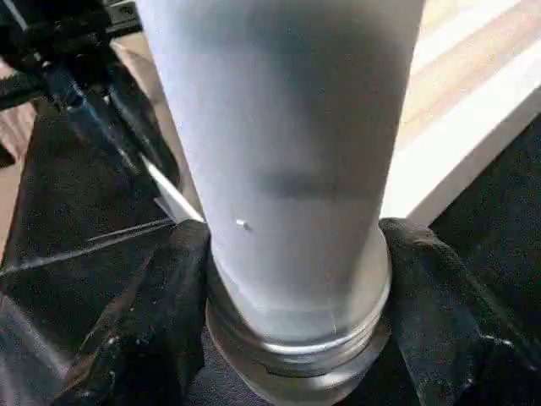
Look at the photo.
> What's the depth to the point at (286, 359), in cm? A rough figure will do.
8
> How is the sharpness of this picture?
Soft and grainy
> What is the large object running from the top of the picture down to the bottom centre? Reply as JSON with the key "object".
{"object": "white tube with a metallic-looking ringed end"}
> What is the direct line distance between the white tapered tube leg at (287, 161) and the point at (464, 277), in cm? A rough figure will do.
5
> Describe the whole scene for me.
A close-up view shows a pale tube with a silvery ringed end held between two black gripper fingers. Behind it is a dark surface, with a light wooden-looking piece at the upper right. Some dark equipment is visible at the upper left.
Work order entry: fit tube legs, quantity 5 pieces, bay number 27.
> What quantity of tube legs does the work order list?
5 pieces
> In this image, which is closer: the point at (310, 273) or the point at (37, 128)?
point at (310, 273)
